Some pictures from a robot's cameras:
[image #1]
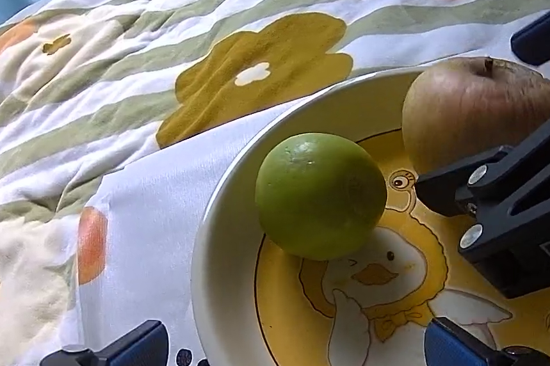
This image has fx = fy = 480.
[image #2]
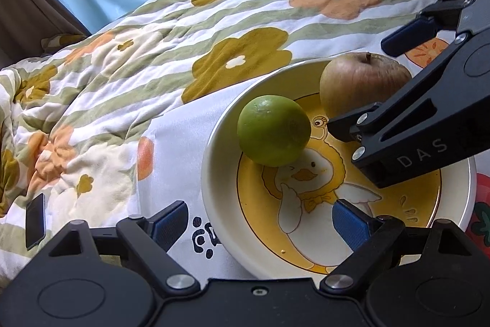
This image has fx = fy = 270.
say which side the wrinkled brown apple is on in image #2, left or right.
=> Right.
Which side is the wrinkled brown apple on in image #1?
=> Right.
